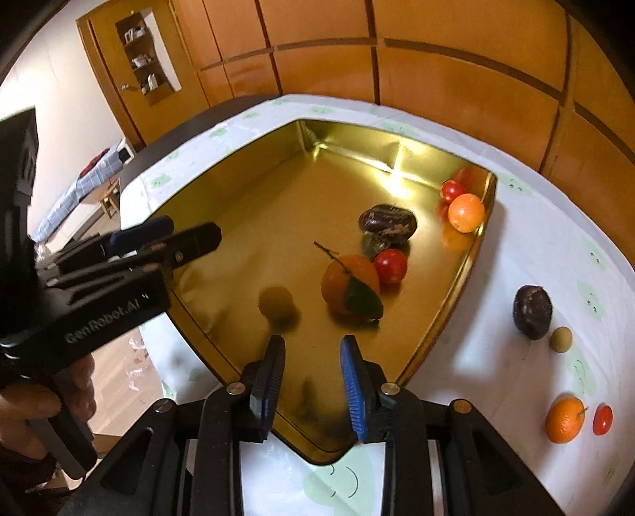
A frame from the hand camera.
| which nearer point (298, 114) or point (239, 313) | Point (239, 313). |
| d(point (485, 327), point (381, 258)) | 4.1 inches. |
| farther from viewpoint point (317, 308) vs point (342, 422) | Point (317, 308). |
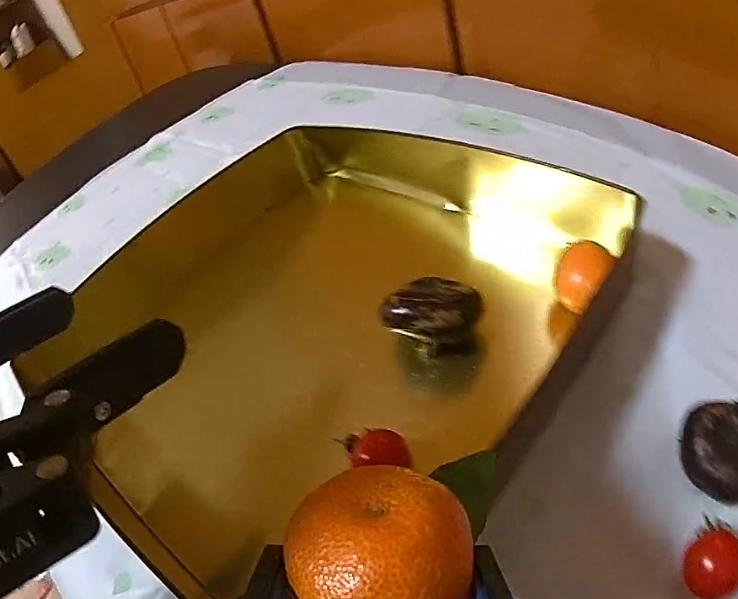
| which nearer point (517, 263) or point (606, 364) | Point (606, 364). |
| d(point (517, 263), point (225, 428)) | 7.5 inches. |
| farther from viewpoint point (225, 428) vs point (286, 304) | Point (286, 304). |
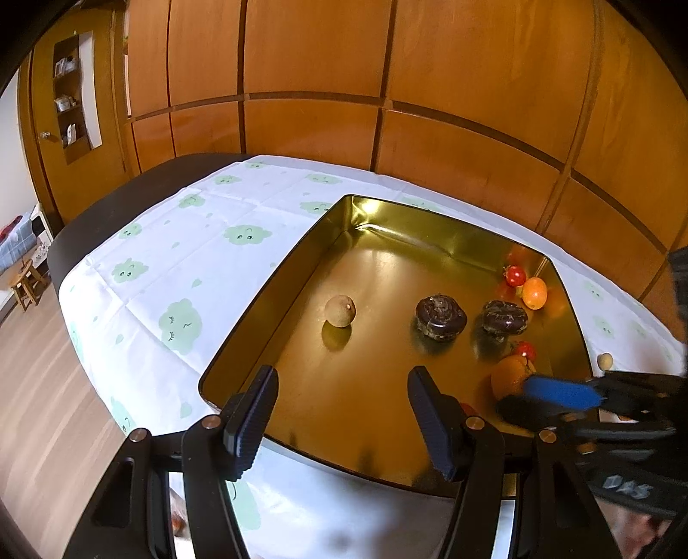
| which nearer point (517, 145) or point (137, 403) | Point (137, 403). |
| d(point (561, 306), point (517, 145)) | 13.4 inches. |
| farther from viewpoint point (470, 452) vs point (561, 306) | Point (561, 306). |
